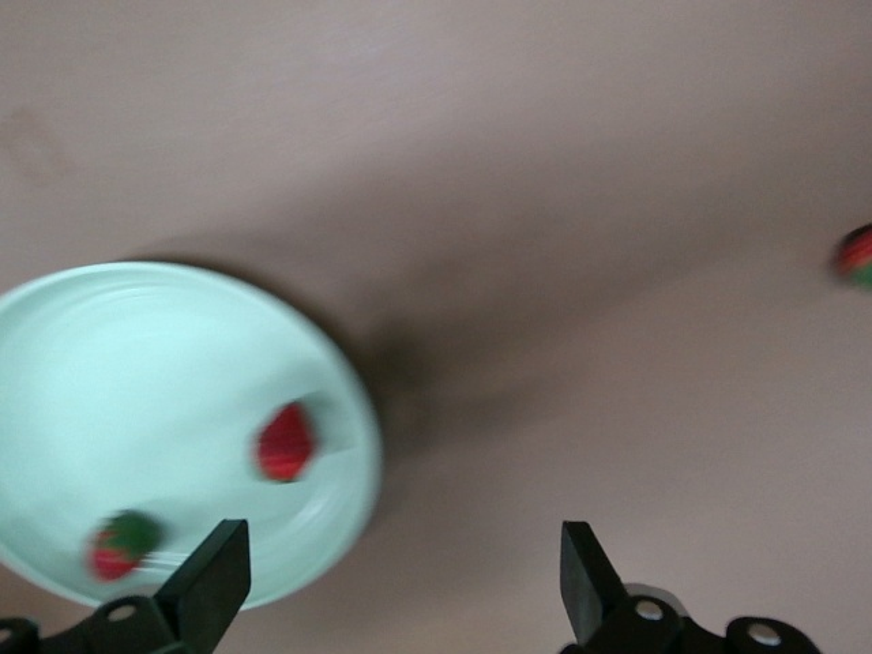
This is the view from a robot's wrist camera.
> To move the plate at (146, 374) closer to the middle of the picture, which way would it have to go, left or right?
Right
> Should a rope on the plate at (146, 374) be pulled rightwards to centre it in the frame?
Yes
